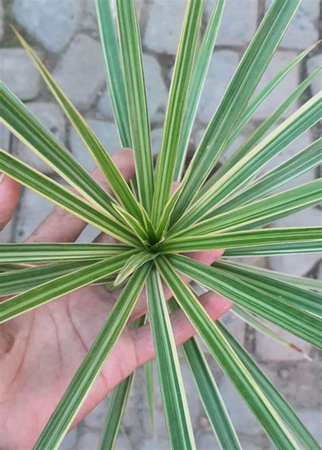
**Along the viewing direction, how far away is the gray paving stone seen at (81, 71) (inches)?**
34.6 in.

**Along the viewing direction, how far away is pixel (49, 333) (inches)?**
25.3 in.

**Along the viewing direction, how far away is pixel (275, 203) (inches)?**
21.7 in.

